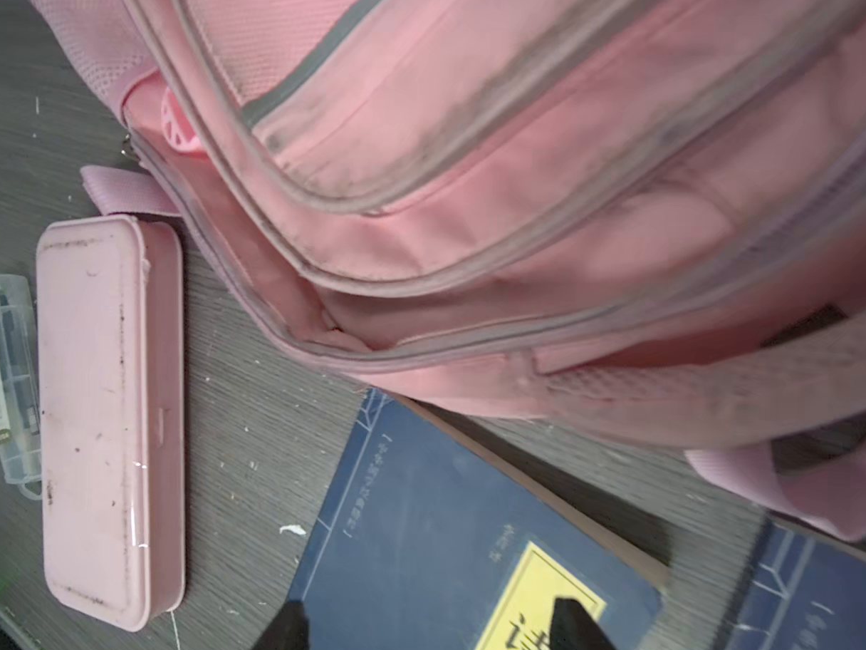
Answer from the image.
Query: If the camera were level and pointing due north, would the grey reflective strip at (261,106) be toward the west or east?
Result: West.
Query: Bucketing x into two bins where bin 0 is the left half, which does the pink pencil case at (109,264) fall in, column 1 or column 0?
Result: Column 0.
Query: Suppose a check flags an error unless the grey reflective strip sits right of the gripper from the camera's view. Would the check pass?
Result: No.
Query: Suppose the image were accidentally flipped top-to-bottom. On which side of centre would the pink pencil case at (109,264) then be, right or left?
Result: Left.
